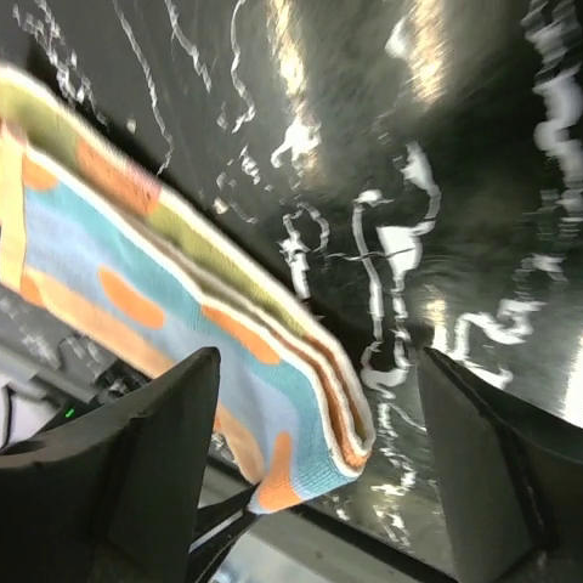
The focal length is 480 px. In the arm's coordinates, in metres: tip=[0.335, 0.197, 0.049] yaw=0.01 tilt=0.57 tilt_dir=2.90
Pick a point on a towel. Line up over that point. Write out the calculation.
Towel: pixel (103, 248)
Going straight down, the gripper lands at: (378, 284)
Error right in the picture ≈ -0.138 m
Error up in the picture ≈ -0.024 m (measured in the arm's xy plane; from this camera angle, the point appears above the landing spot)
Picture right, in the arm's axes = (cos(yaw), sin(yaw)) = (cos(0.01), sin(0.01)) = (1.000, 0.010)
Picture up, in the arm's axes = (-sin(yaw), cos(yaw)) = (-0.010, 1.000)
Move = error right × picture right + error up × picture up = -0.138 × (1.000, 0.010) + (-0.024) × (-0.010, 1.000) = (-0.138, -0.025) m
Goal = tip + move = (0.335, 0.197) + (-0.138, -0.025) = (0.197, 0.172) m
Distance to move = √((-0.138)² + (-0.025)²) = 0.140 m
Lined up already (within 0.02 m)? 0.140 ≥ 0.02, so no
